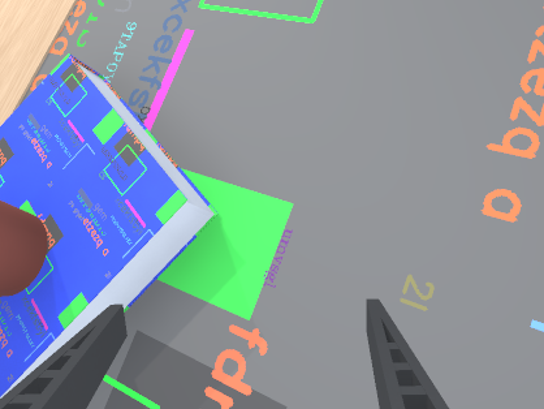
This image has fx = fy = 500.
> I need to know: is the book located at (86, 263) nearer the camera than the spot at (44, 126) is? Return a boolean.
true
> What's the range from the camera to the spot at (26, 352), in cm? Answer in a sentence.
Measured from the camera, the spot at (26, 352) is 30.7 cm away.
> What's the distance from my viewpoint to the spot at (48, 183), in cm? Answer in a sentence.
From where the picture was taken, the spot at (48, 183) is about 33.7 cm away.
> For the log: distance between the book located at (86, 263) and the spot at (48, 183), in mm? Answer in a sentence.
The actual distance between the book located at (86, 263) and the spot at (48, 183) is close to 68 mm.
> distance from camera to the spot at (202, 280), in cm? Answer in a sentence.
Relative to the camera, the spot at (202, 280) sits at a depth of 31.3 cm.
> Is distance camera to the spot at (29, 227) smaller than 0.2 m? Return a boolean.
false
